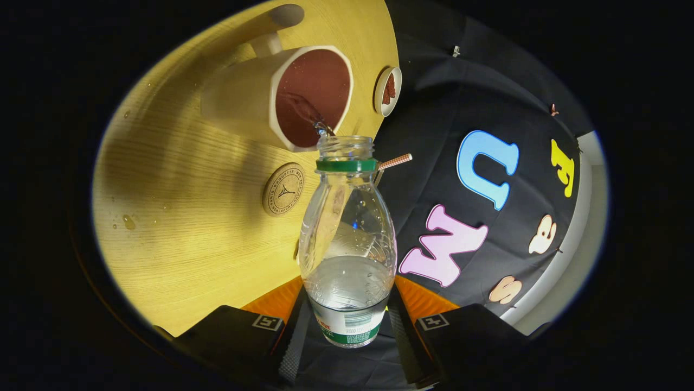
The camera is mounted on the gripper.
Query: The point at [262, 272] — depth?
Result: That's 28.0 centimetres.
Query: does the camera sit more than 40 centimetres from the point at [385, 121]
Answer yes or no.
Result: yes
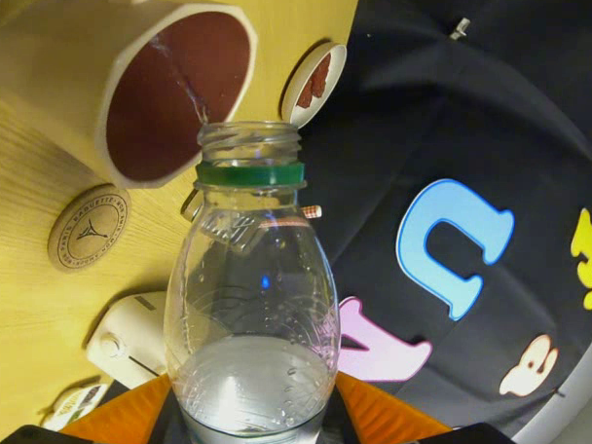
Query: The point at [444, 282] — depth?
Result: That's 69.8 centimetres.
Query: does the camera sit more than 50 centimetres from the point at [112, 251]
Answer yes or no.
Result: no
